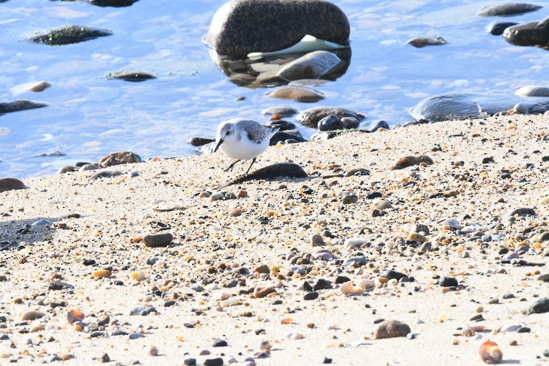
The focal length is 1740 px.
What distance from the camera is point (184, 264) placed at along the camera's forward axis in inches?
423

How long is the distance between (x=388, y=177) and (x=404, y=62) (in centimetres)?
1368

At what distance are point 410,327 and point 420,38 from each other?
2138cm

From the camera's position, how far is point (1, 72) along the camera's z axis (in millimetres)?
27578

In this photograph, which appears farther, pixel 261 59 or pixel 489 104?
pixel 261 59

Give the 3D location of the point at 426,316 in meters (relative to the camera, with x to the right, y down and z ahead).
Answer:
(0.70, 0.61, 7.99)

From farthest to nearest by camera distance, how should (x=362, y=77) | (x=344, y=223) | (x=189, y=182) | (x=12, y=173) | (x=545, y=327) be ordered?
(x=362, y=77) → (x=12, y=173) → (x=189, y=182) → (x=344, y=223) → (x=545, y=327)

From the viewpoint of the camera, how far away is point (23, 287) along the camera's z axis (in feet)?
34.0

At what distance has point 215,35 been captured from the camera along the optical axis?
95.3 feet

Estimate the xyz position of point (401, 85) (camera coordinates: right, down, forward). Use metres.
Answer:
(1.86, -1.43, 25.52)

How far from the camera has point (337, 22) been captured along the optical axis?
29156 mm

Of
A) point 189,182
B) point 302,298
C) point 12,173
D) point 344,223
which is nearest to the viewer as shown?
point 302,298

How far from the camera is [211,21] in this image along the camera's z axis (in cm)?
3200

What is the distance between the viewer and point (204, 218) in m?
12.8

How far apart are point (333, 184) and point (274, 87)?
12023 millimetres

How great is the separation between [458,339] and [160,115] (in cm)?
1704

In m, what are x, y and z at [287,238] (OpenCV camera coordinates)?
(0.09, 0.36, 11.30)

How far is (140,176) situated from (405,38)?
1368 centimetres

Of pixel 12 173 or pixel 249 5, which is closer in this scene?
pixel 12 173

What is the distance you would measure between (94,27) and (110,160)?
12263mm

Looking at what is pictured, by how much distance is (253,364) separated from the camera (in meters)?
7.15

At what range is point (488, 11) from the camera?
31781mm
